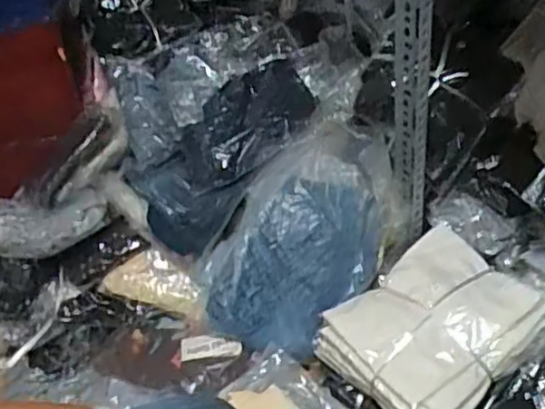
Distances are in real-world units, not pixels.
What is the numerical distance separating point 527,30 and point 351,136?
32.4 cm

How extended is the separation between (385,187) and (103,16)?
2.175 ft

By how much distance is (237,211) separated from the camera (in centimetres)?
106.2

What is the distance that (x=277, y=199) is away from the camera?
3.400ft

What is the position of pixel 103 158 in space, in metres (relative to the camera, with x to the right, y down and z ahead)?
(-0.284, -0.079, 1.128)

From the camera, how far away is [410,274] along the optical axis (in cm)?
98.5

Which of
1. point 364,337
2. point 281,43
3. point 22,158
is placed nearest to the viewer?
point 364,337

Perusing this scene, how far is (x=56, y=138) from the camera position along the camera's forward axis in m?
1.312

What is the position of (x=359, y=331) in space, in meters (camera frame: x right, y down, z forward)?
(0.123, 0.179, 0.929)

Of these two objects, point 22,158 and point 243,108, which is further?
point 22,158

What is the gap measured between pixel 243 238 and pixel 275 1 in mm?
539

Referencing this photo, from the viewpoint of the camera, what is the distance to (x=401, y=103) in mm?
940

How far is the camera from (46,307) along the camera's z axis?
3.573 ft

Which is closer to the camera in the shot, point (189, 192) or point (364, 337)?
point (364, 337)

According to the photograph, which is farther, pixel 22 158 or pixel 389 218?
pixel 22 158

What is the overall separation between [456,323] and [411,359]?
81 mm

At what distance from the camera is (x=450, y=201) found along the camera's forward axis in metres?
1.045

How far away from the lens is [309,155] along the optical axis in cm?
105.2

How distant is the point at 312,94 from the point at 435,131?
0.760 ft

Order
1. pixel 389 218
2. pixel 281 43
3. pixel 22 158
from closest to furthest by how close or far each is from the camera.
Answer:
pixel 389 218, pixel 281 43, pixel 22 158

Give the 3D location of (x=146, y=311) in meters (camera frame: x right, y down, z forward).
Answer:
(-0.205, 0.174, 1.096)

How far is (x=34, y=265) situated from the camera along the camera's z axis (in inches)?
41.94

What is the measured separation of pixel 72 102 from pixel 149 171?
0.967 ft
